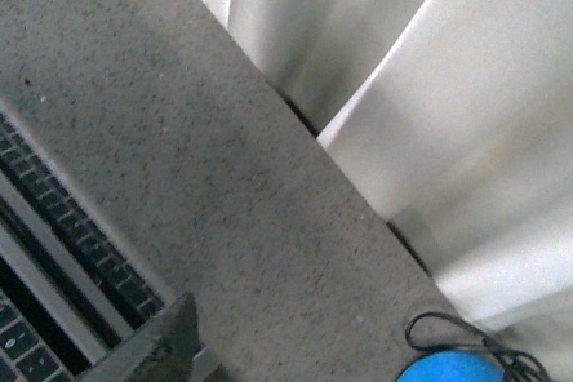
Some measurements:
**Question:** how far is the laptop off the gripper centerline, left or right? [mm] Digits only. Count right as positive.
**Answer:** -190

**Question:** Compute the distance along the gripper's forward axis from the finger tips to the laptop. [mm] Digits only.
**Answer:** 159

